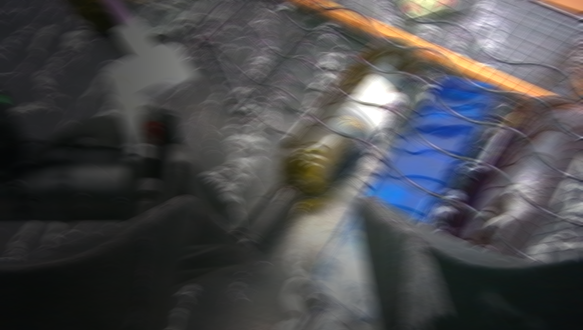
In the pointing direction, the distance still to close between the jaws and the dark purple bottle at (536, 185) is 7.8 cm.
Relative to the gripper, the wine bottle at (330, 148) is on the right.
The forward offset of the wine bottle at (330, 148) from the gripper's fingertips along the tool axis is 12.2 cm.
